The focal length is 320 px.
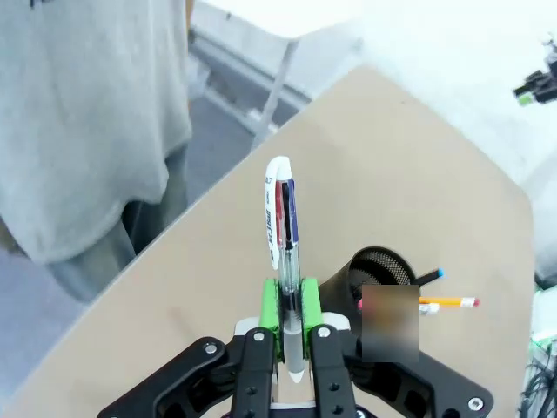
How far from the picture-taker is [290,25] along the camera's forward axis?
28.21 inches

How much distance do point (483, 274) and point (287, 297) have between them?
1.572ft

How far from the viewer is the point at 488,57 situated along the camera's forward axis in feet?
3.887

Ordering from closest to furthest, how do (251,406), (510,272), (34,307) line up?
(251,406)
(510,272)
(34,307)

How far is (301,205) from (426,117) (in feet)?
1.479

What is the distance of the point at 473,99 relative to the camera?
4.539 feet

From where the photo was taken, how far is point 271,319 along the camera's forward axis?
0.118 m

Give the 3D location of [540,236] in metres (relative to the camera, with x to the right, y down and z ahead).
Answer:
(1.704, 0.152, 1.539)

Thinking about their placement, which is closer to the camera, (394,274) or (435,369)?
(435,369)

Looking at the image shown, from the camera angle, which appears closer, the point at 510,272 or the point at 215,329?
the point at 215,329

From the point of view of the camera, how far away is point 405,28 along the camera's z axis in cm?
135.5

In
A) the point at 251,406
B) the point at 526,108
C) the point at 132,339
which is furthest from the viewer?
the point at 526,108

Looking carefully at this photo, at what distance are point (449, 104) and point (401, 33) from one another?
0.468 m

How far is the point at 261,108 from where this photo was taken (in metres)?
1.887

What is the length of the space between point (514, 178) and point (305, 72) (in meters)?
1.459

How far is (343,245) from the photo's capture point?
16.07 inches

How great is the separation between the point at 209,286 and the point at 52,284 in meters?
1.098

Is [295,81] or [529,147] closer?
[529,147]

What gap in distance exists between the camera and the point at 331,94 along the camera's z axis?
23.13 inches

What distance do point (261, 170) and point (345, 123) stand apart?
211mm

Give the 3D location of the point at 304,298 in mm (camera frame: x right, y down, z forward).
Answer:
(11, 36, 129)

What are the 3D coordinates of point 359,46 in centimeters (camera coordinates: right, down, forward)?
(46.1, -93.6, 156.6)

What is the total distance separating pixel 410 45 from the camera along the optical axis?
140.0 centimetres
